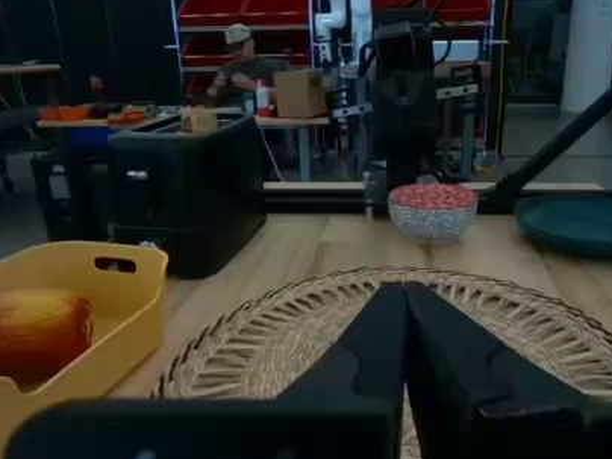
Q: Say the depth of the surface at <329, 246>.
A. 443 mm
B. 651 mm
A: B
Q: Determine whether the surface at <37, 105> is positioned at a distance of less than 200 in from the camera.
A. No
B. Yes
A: B
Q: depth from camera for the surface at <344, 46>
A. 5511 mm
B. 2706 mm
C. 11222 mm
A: B
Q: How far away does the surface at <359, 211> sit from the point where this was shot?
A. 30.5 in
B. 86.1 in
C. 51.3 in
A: A
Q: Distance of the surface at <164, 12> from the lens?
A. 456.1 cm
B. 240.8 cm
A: A
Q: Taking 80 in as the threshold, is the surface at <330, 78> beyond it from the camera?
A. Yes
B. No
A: A
